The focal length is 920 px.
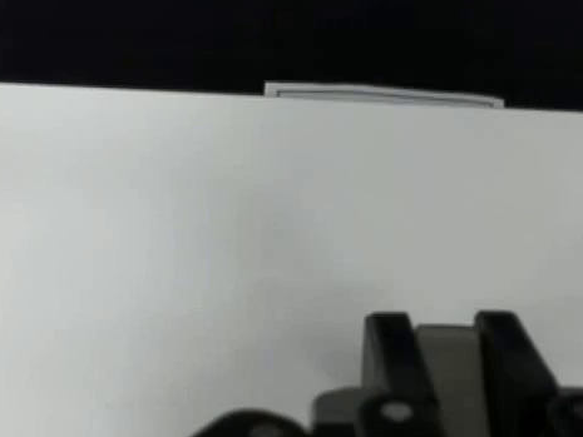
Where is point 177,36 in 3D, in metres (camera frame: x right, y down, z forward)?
(-0.045, -0.070, 0.363)

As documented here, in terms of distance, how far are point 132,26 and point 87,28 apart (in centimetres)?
1.8

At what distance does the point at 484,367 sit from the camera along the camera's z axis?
0.523ft

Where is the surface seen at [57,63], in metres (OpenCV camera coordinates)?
(-0.089, -0.059, 0.354)

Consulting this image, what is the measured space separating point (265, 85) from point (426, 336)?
19.8 cm

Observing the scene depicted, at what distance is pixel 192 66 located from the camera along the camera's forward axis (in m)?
0.35

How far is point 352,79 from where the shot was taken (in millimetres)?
354

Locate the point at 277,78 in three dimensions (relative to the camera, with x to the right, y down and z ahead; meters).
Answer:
(-0.005, -0.053, 0.353)

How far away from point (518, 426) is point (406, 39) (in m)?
0.25

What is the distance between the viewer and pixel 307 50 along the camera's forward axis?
362 millimetres

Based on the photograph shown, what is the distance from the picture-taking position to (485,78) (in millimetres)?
358

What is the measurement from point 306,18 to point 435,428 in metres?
0.27

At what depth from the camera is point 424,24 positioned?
1.223 feet

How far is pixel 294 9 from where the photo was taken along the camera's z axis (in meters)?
0.37

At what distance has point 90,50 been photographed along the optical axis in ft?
1.17

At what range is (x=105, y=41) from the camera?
0.36 meters
